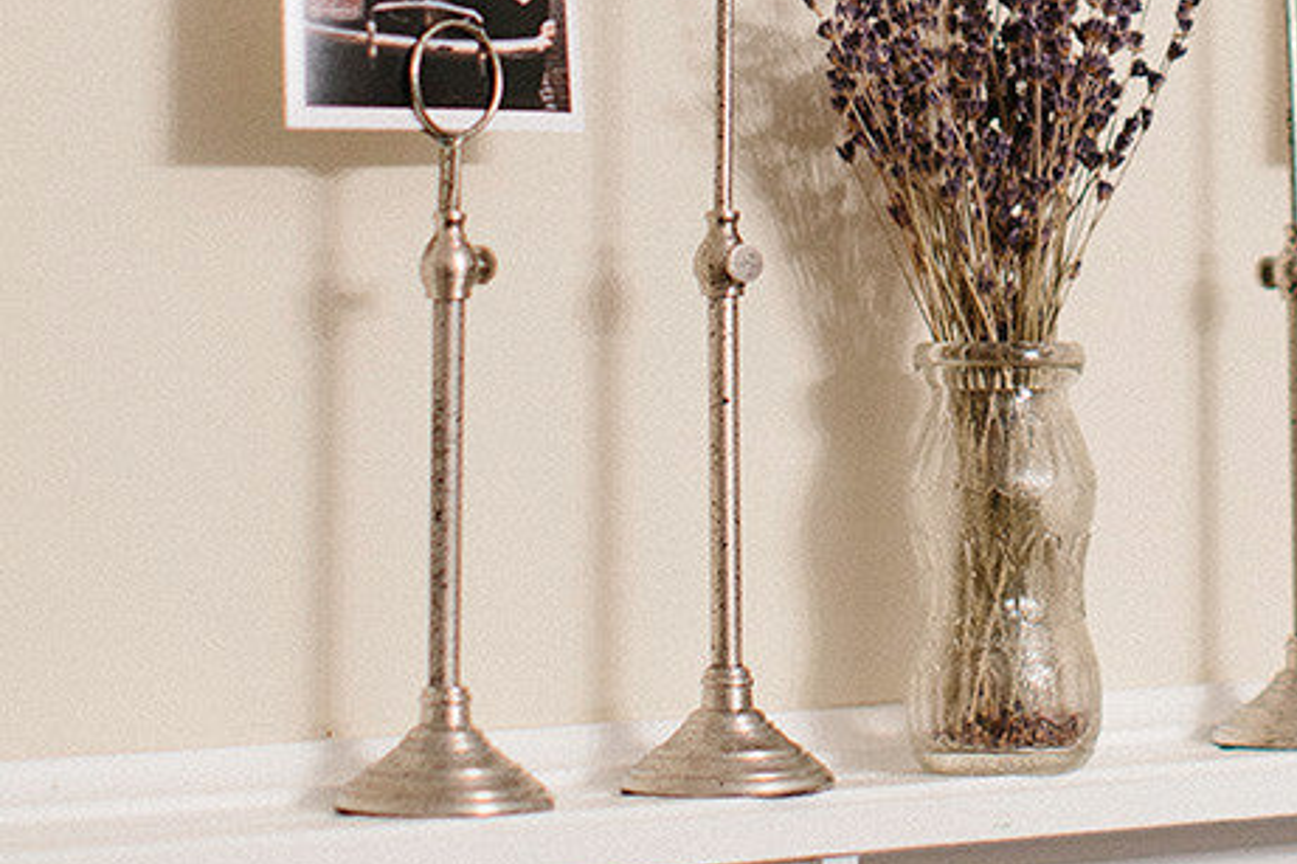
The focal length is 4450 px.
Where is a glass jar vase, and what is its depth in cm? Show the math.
Pixel: (1002, 564)
Endpoints: (1002, 344), (1002, 772)
Span in pixels = 772 − 344 = 428 px
True span ≈ 12.6 cm
Depth = focal length × true span ÷ span in pixels = 4450 × 12.6 ÷ 428 = 131.0 cm
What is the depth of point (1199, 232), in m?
1.433
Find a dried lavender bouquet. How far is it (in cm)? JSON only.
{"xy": [994, 237], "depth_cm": 131.6}
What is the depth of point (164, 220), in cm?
126.3
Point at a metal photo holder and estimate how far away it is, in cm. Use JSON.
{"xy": [724, 280], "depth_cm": 128.8}
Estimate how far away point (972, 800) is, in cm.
127.9
